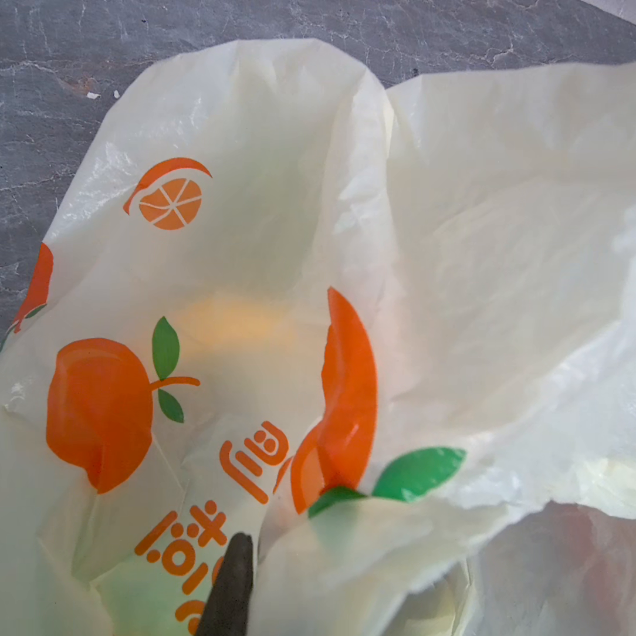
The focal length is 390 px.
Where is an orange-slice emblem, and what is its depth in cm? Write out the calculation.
Location: (168, 206)
Opposite edges: (153, 224), (184, 158)
Span in the image = √((184 − 153)² + (224 − 158)²) = 73 px
True span ≈ 2.7 cm
Distance = focal length × true span / span in the image = 390 × 2.7 / 73 = 14.4 cm
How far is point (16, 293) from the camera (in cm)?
20.3
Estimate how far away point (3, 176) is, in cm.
21.5
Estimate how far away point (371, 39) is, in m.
0.321
